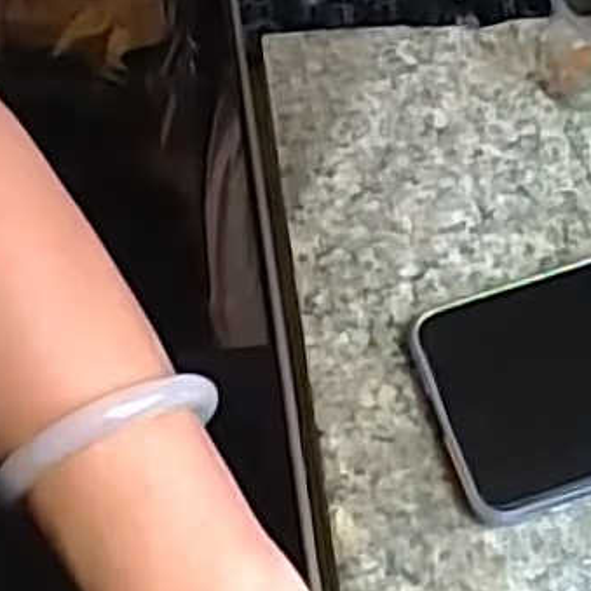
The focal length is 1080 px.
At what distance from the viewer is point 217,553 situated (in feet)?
0.95

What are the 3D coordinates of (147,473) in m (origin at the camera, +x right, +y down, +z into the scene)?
(-0.040, 0.049, 0.294)

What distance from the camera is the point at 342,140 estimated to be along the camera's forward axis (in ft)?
1.31

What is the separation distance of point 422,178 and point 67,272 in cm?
14.4

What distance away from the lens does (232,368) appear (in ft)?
1.78

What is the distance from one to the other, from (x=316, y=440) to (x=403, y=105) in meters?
0.14

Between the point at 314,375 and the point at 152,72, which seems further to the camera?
the point at 152,72

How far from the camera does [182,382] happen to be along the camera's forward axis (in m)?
0.31

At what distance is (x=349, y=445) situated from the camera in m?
0.34

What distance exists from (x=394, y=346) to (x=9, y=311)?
12.7 cm

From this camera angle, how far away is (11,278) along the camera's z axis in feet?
0.98

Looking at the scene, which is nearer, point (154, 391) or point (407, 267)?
point (154, 391)

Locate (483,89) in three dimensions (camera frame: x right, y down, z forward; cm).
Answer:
(7.2, -7.9, 41.3)

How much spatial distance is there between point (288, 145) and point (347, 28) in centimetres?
6.2

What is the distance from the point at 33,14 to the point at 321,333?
1.08m

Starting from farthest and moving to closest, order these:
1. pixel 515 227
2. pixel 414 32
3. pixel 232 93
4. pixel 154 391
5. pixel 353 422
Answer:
pixel 232 93, pixel 414 32, pixel 515 227, pixel 353 422, pixel 154 391

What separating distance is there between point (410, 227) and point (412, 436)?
0.08 m

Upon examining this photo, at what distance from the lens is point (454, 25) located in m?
0.43

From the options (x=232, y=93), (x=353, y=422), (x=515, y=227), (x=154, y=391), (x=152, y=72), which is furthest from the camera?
(x=152, y=72)

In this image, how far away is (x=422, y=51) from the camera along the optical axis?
420 millimetres

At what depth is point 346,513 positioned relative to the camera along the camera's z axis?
0.33 metres

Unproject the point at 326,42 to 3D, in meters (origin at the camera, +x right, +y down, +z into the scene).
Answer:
(0.012, -0.098, 0.421)

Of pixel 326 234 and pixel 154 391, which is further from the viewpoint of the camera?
pixel 326 234
